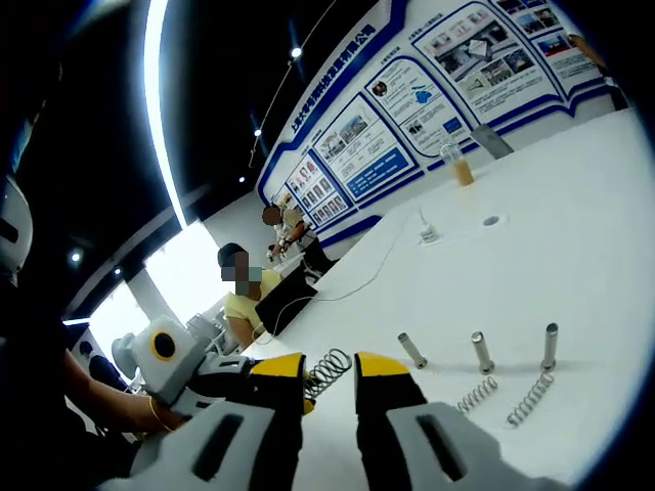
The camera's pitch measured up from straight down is 83°.
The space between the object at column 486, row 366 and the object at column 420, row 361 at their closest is 75 mm.
